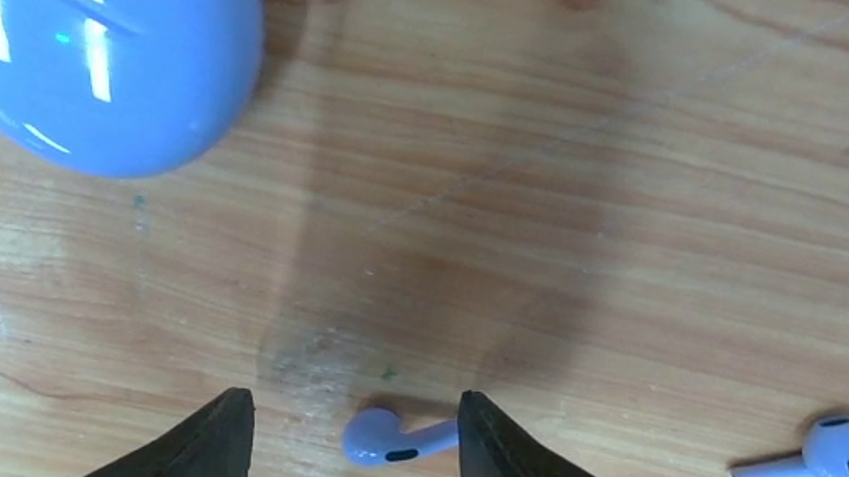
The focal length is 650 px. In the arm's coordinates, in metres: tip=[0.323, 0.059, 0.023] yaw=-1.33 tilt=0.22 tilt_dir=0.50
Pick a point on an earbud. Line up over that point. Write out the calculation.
Earbud: at (843, 451)
Going straight down, the gripper lands at: (357, 380)
Gap right in the image ≈ 0.114 m
Gap up in the image ≈ -0.007 m
Image right, in the arm's axes = (cos(yaw), sin(yaw)) = (cos(-1.33), sin(-1.33)) = (0.238, -0.971)
Image up, in the arm's axes = (-sin(yaw), cos(yaw)) = (0.971, 0.238)
Move = gap right × image right + gap up × image up = 0.114 × (0.238, -0.971) + (-0.007) × (0.971, 0.238) = (0.020, -0.112) m
Goal = tip + move = (0.323, 0.059) + (0.020, -0.112) = (0.343, -0.053) m
Length of the move = √(0.020² + (-0.112)²) = 0.114 m
Lined up before the move (within 0.02 m)? 0.114 ≥ 0.02, so no
